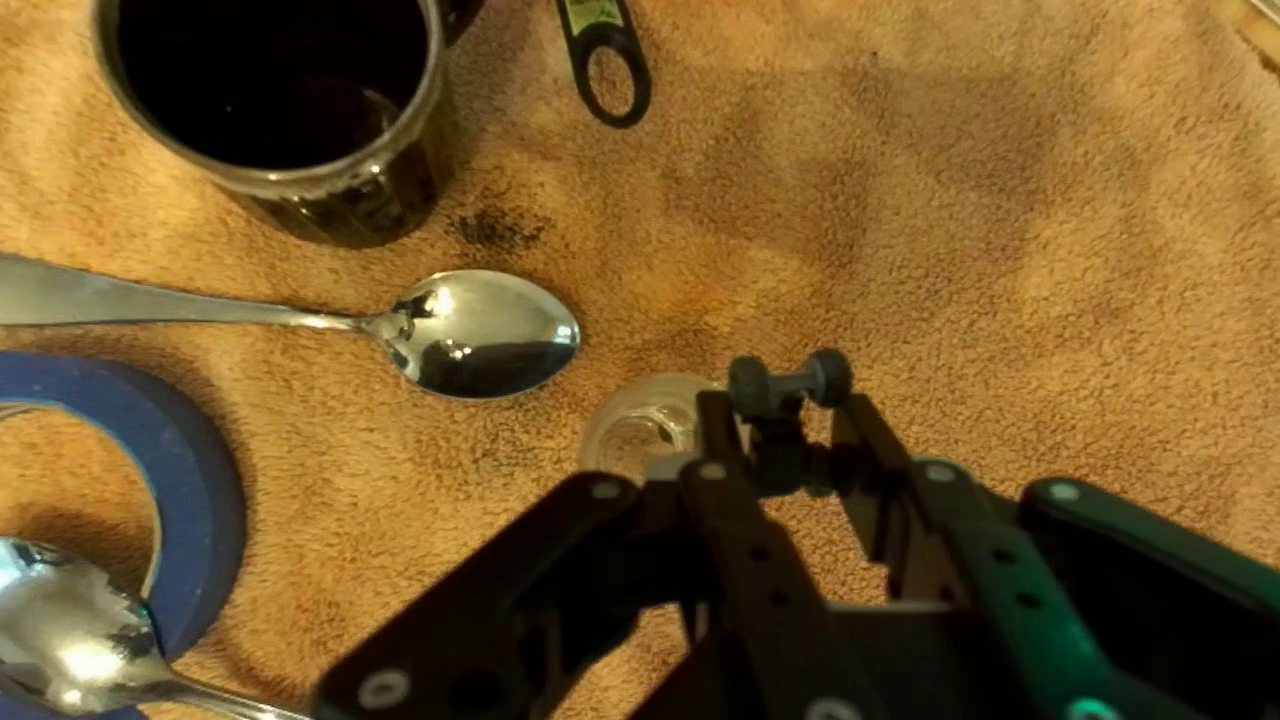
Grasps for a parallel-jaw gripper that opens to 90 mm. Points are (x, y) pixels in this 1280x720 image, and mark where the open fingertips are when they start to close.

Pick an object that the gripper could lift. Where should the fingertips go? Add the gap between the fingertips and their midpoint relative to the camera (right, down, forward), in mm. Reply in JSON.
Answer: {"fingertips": [[424, 423], [546, 264]], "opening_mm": 67, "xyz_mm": [-53, -7, 246]}

